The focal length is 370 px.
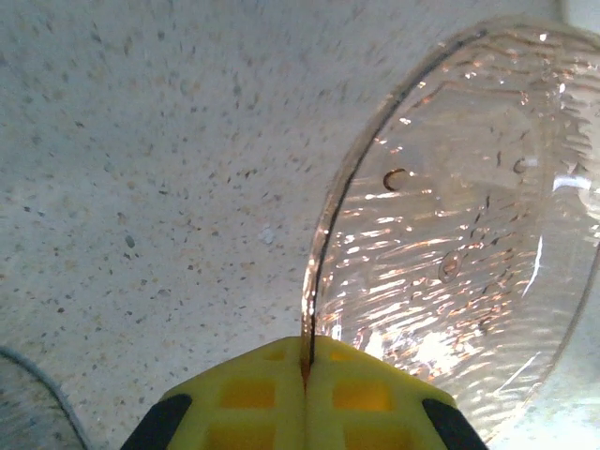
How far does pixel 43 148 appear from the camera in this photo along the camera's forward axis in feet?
0.486

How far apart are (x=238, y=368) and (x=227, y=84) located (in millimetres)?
136

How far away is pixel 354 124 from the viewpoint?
0.631 feet

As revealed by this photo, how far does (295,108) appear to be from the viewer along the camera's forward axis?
0.181m

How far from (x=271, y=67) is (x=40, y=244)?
12.9 centimetres

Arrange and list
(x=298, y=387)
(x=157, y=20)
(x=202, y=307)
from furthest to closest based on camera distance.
(x=202, y=307) > (x=157, y=20) > (x=298, y=387)

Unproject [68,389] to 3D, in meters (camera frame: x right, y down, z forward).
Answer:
(-0.104, 0.075, 0.163)

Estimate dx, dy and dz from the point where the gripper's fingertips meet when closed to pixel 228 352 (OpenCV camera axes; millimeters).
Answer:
(-38, 31, 93)

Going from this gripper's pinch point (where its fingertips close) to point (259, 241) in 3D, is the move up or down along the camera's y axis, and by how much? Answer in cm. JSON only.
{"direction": "up", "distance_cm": 2.6}

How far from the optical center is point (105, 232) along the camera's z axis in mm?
160

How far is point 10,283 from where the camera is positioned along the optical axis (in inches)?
5.92

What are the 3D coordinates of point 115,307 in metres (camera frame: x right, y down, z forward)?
(-0.084, 0.038, 0.165)

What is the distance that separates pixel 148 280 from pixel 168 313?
0.019 metres

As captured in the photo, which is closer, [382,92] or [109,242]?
[109,242]

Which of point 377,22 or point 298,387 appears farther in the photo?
point 377,22

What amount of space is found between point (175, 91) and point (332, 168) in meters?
0.084

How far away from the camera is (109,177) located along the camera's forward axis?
15.7 cm

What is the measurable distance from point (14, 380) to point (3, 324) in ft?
0.083

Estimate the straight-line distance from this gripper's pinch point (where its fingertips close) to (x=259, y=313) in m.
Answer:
0.099

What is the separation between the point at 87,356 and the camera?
164 millimetres

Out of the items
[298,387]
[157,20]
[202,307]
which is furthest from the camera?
[202,307]

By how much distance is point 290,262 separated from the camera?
19.1 cm

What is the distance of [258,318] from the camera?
0.189m

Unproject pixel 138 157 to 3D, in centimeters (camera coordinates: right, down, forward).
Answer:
(-7.1, -3.0, 16.0)

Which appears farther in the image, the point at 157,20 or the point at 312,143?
the point at 312,143

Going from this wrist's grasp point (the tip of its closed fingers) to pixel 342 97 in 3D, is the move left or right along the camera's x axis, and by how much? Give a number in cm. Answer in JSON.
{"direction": "right", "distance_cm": 2.1}

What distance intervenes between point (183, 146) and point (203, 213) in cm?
3.2
